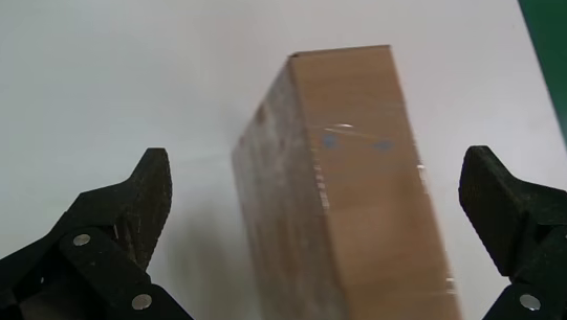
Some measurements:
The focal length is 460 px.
<question>The spot at (411, 81) — depth?</question>
<answer>459mm</answer>
<question>If you measured from the camera, would the spot at (168, 5) or the spot at (540, 4) be closer?</question>
<answer>The spot at (168, 5)</answer>
<question>What's the distance from my viewpoint to the spot at (191, 95)?</question>
<answer>423mm</answer>
<question>does the spot at (475, 50) exceed 1000mm in distance from the camera
Return a boolean.</question>
<answer>False</answer>
<question>Please identify which of the spot at (462, 8) and the spot at (183, 130) is nearest the camera.</question>
<answer>The spot at (183, 130)</answer>
<question>Estimate the real-world distance between the spot at (475, 50) and the spot at (462, 8).</question>
<answer>49mm</answer>
